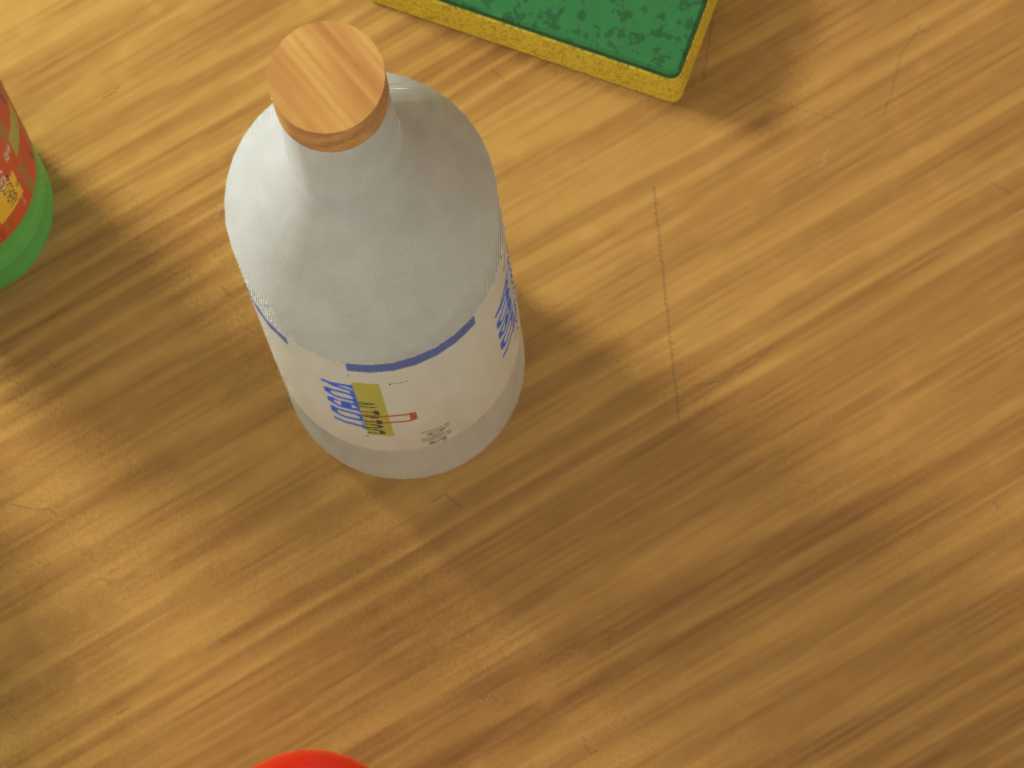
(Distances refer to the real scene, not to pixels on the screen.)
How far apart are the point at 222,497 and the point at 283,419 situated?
31 mm

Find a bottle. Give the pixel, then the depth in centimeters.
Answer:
[376, 259], 126.9 centimeters

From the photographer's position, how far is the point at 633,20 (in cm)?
147.4

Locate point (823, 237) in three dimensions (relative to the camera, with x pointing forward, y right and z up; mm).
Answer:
(1487, 99, 46)

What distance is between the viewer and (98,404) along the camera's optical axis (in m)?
1.485

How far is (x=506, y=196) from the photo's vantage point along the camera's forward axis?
58.87 inches

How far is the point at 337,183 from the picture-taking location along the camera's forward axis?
4.041ft

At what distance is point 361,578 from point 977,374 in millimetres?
204

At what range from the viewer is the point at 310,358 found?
1340 mm

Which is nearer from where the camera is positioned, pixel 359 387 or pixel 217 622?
pixel 359 387

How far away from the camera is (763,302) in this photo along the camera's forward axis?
1.483 m

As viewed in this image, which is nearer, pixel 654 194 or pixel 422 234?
pixel 422 234

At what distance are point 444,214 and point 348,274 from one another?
0.031 m

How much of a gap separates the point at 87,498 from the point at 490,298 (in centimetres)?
19.7

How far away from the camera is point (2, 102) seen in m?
1.395

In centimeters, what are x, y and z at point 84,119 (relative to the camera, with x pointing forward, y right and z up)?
(150.8, -13.7, 8.5)

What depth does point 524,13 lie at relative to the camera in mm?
1476

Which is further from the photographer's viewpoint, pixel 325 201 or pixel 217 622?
pixel 217 622
